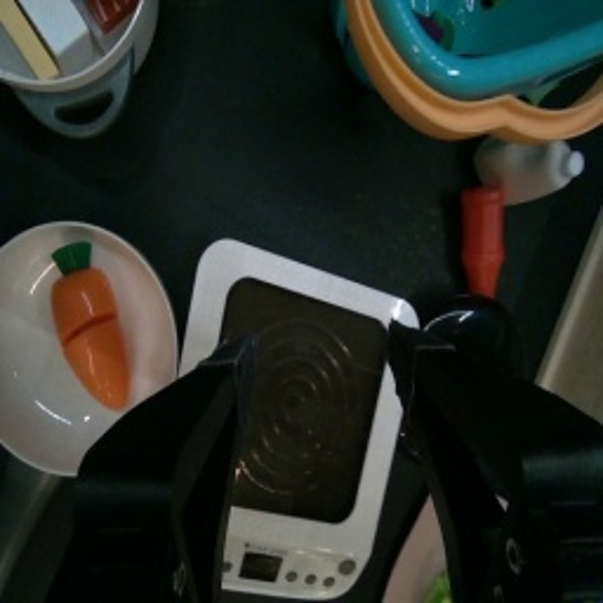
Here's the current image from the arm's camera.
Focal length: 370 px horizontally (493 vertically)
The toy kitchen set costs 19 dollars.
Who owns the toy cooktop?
I can't tell from the photo who owns it.
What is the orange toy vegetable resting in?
It is resting in a round white dish.
As seen in the photo, which lies farther from the camera: the point seen at (x=295, y=531) or the teal basket seen at (x=472, y=71)? Return JSON.
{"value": "point seen at (x=295, y=531)"}
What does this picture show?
It shows black gripper fingers above a dark surface with toy kitchen items, including a white toy cooktop, a carrot in a white dish, and some containers.
Which lies at the greater depth: the carrot seen at (x=95, y=326) or the pan seen at (x=484, y=323)? Return JSON.
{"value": "pan"}
What's the length of the vector from the point seen at (x=83, y=95) to the carrot seen at (x=95, y=326), in inches? Return JSON.
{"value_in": 3.9}
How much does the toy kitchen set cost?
The toy kitchen set costs 19 dollars.
